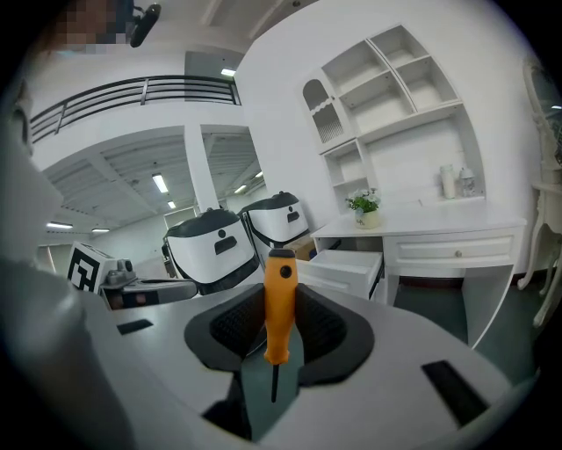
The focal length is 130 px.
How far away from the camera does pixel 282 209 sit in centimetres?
114.1

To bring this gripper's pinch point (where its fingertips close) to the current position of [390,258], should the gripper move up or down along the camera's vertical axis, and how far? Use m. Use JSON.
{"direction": "down", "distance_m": 0.104}

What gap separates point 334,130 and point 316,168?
1.563ft

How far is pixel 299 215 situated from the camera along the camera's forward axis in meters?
1.273

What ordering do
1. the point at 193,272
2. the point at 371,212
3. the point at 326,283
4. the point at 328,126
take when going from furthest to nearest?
the point at 328,126 → the point at 193,272 → the point at 371,212 → the point at 326,283

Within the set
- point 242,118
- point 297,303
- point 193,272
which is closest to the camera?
point 297,303

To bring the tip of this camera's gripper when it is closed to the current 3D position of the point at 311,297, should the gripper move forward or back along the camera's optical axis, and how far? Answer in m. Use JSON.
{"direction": "back", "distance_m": 0.026}

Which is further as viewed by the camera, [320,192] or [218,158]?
[218,158]

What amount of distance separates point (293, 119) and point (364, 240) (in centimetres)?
140.1

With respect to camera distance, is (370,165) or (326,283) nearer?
(326,283)

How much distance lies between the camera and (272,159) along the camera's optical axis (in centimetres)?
169.0

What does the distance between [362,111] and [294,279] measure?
127.4 cm

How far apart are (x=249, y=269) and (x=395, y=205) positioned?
3.746 feet

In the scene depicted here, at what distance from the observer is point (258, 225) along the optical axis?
116.6cm

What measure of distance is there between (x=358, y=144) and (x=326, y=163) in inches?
10.64

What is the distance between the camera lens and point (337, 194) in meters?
0.964

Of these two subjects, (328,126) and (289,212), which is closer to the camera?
(328,126)

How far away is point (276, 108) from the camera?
134.6 cm

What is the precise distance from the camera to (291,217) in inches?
46.56

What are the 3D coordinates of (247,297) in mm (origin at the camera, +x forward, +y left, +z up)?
(84, 23, -52)

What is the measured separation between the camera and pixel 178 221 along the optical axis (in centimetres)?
492.7

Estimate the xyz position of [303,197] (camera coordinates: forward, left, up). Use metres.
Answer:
(1.486, -0.255, 0.283)

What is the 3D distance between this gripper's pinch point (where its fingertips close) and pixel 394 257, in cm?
59.9

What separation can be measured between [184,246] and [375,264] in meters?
0.990

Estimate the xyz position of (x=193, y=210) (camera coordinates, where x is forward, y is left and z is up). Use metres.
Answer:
(5.307, 3.896, 0.519)

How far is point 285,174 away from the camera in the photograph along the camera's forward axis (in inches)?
62.67

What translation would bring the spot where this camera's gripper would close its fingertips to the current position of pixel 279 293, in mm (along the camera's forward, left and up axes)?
(-11, -6, -3)
